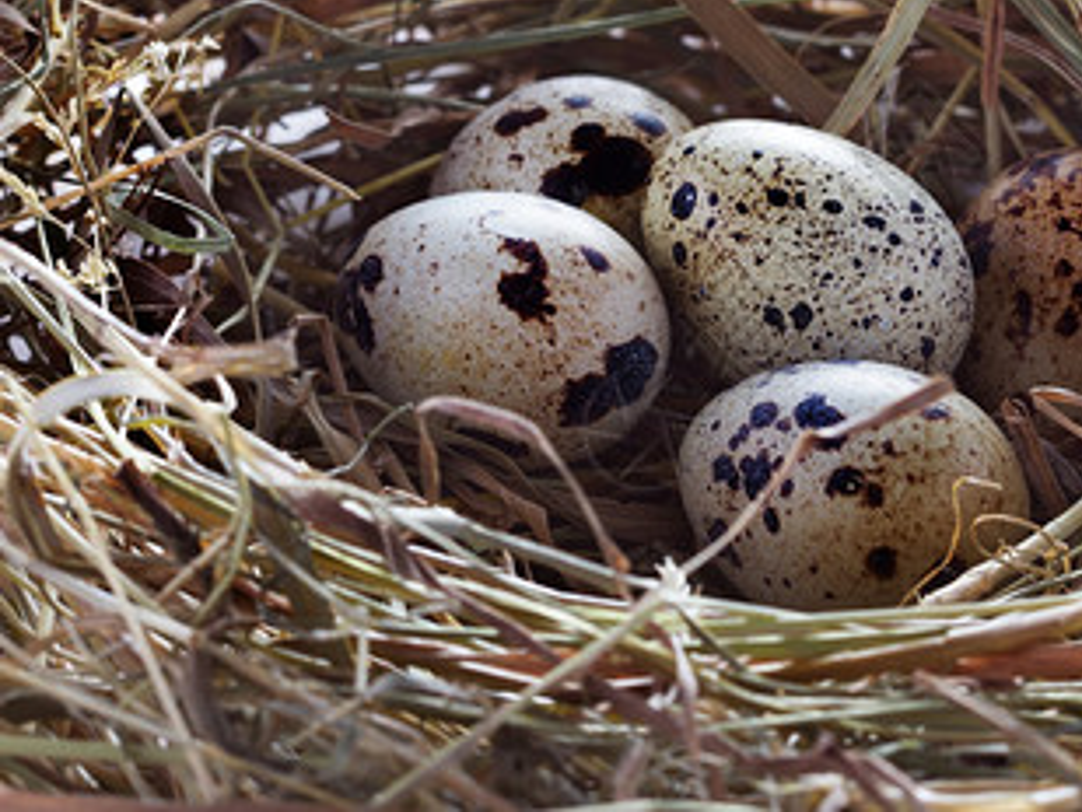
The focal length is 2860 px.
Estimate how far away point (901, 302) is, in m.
0.273
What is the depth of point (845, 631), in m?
0.222
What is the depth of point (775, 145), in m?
0.276
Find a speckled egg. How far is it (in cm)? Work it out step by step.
Pixel: (845, 484)
Edge pixels: (681, 481), (1027, 491)
Span in the image = √((1027 - 681)² + (491 - 481)²) = 346 px
Real span ≈ 3.1 cm
Depth = focal length × real span / span in the image = 2860 × 3.1 / 346 = 25.6 cm
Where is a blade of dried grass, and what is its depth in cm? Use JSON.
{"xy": [709, 1], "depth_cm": 29.9}
